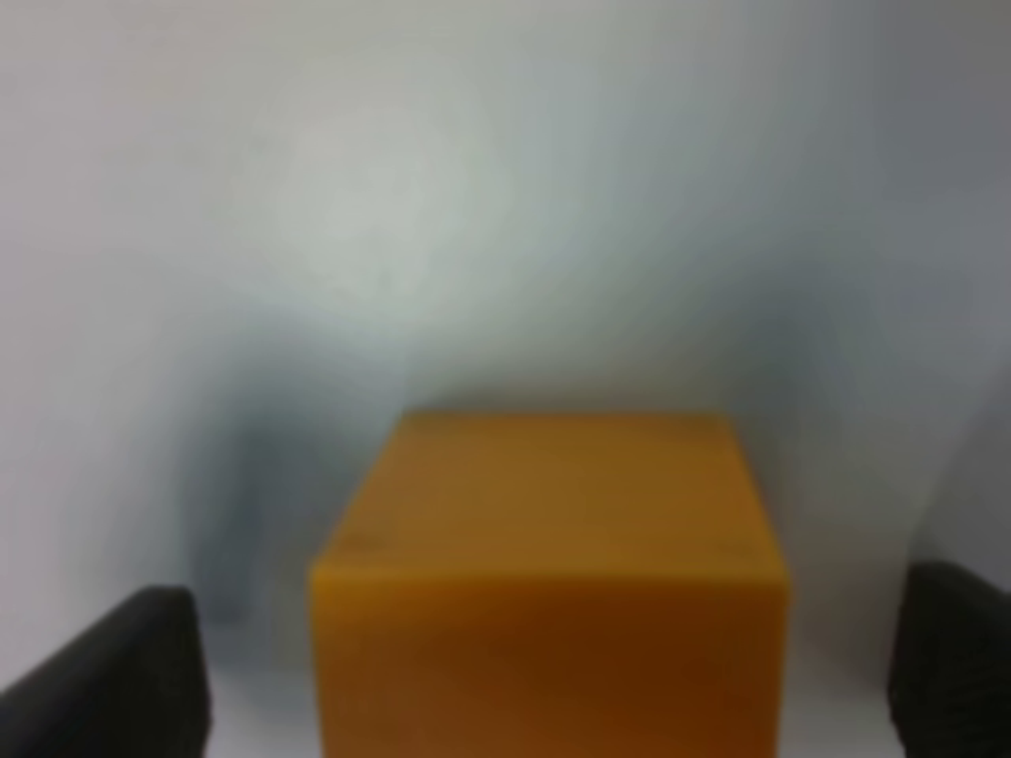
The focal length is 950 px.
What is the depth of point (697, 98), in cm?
10.6
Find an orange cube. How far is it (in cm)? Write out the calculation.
Location: (553, 555)
Edges: (310, 584), (789, 584)
Size in pixels = 789 − 310 = 479 px
True size ≈ 4.1 cm
Depth = focal length × true size / size in pixels = 950 × 4.1 / 479 = 8.1 cm
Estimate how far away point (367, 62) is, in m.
0.109
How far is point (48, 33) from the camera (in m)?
0.111
